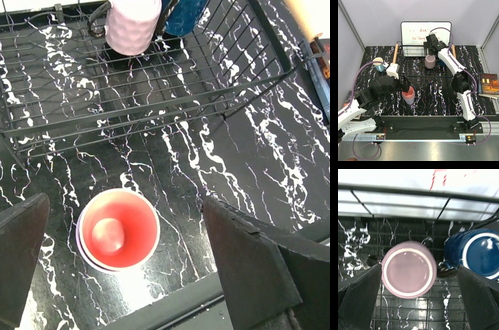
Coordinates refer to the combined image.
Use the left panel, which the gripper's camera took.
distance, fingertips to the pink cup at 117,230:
22.0 cm
